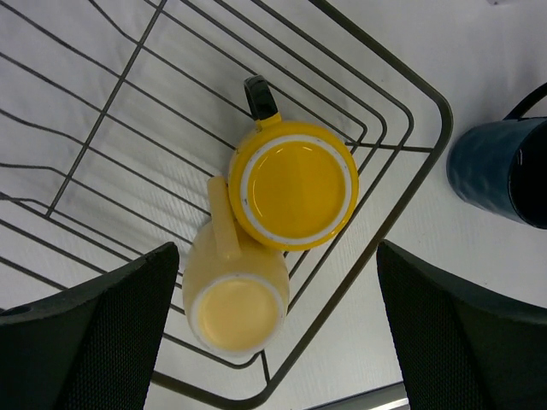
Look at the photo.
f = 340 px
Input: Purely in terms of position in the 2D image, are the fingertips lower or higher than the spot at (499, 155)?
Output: Lower
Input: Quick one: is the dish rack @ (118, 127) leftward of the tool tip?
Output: Yes
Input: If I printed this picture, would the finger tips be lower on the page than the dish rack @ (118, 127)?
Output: Yes
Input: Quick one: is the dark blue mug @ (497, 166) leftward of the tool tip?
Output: No
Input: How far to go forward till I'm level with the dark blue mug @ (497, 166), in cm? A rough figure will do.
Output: ~11 cm
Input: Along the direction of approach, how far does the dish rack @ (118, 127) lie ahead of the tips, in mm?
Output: ~151 mm
